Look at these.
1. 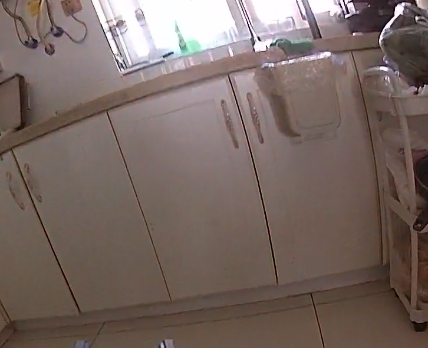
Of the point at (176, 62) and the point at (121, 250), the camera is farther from the point at (176, 62).
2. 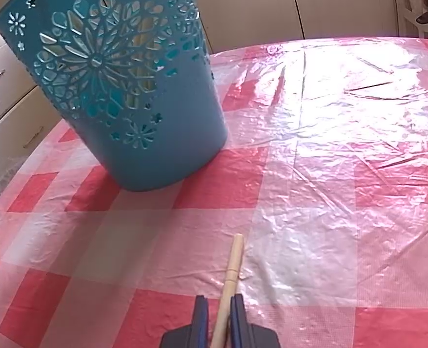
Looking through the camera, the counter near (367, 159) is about one hundred sixty-six millimetres away.
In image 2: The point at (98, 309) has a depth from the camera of one hundred forty-five millimetres.
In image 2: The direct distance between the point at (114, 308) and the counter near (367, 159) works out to one hundred seventy millimetres.
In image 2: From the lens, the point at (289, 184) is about one hundred seventy-one millimetres away.
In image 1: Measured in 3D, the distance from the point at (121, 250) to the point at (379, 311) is eight hundred sixty-nine millimetres.
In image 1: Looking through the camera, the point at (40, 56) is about one thousand five hundred twenty-eight millimetres away.
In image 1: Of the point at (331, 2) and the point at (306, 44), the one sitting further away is the point at (331, 2).
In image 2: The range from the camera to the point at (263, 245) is one hundred forty-five millimetres.
